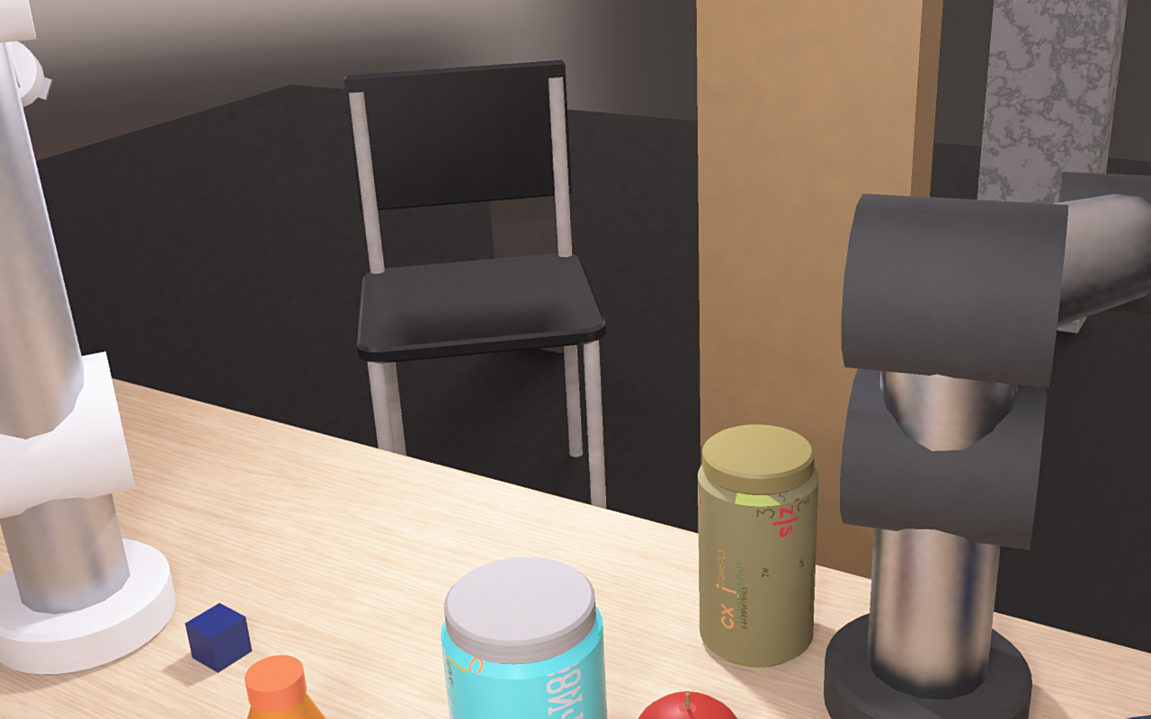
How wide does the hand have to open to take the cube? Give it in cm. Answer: 4.4 cm
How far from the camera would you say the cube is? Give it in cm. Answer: 86.9 cm
